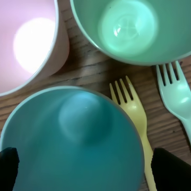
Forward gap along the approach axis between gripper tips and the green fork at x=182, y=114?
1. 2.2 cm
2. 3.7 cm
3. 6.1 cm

3

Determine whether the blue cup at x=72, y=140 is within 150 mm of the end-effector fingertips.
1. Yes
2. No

1

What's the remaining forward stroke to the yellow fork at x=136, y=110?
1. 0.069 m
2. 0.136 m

1

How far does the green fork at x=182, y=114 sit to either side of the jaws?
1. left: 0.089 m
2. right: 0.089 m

2

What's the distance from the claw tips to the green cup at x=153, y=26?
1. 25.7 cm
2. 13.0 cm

2

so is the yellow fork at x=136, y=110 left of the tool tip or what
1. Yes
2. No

2

